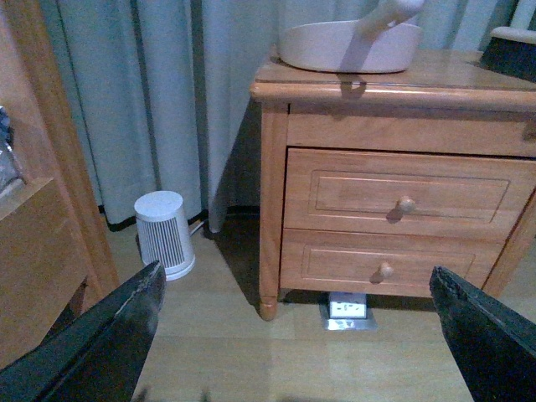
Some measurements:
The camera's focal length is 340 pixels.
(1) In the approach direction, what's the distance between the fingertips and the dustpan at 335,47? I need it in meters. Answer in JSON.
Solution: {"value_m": 0.422}
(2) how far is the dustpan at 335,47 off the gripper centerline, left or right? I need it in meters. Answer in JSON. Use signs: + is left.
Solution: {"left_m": -0.084}
